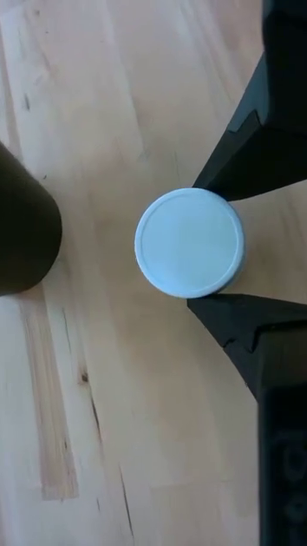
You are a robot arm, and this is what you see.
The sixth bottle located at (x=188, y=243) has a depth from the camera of 94 millimetres.
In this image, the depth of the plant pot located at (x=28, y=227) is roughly 151 millimetres.
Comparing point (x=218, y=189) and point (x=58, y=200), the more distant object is point (x=58, y=200).
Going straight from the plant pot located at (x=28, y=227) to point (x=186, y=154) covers 102 millimetres.
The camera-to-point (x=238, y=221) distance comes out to 90 millimetres.
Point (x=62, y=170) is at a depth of 194 millimetres.
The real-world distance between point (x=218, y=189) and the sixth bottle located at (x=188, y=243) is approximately 20 millimetres.
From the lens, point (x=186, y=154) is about 171 millimetres away.
